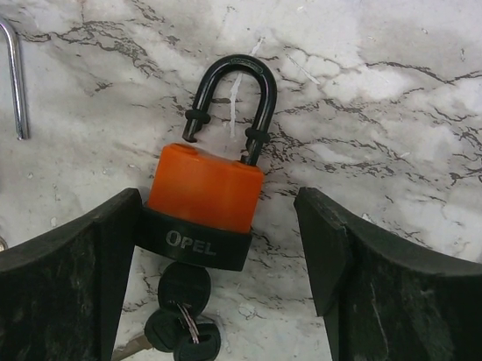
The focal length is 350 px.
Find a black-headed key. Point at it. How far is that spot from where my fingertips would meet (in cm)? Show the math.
Where the fingertips would meet: pixel (218, 194), depth: about 14.9 cm
Black-headed key: pixel (207, 341), depth: about 15.7 cm
Forward = object depth - fingertip depth = 15.7 - 14.9 = 0.8 cm
Right of the fingertips: about -0.6 cm
Down from the fingertips: about 6.8 cm
Distance = sqrt(forward^2 + right^2 + down^2) = sqrt(0.8^2 + (-0.6)^2 + 6.8^2) = 6.9 cm
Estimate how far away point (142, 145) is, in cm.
15.0
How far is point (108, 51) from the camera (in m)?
0.144
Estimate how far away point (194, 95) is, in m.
0.146
